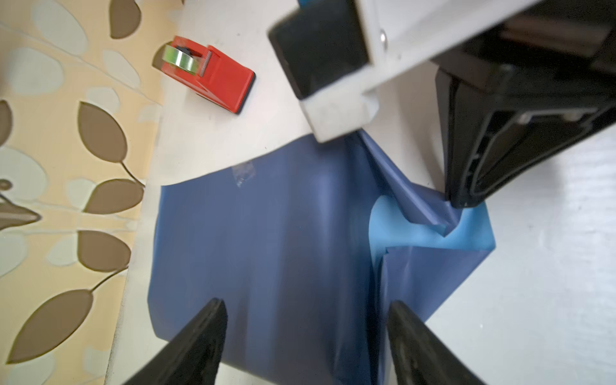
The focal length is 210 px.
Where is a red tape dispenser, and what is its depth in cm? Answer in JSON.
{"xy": [217, 87], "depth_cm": 28.1}
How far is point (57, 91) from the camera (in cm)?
39.1
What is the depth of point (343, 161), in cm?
13.2
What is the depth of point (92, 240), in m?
0.419
